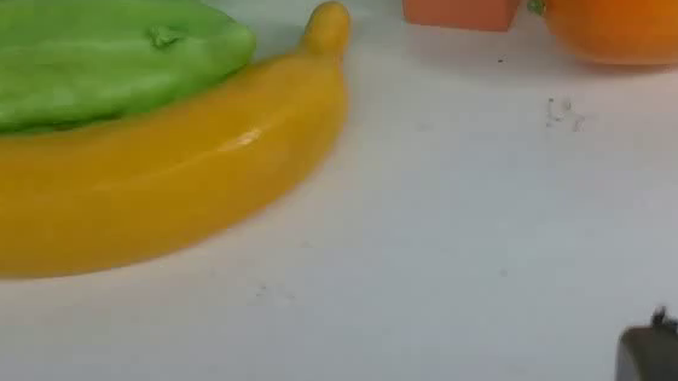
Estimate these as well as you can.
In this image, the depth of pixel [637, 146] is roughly 30 centimeters.
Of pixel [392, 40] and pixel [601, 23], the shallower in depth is pixel [601, 23].
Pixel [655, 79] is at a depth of 32 centimeters.
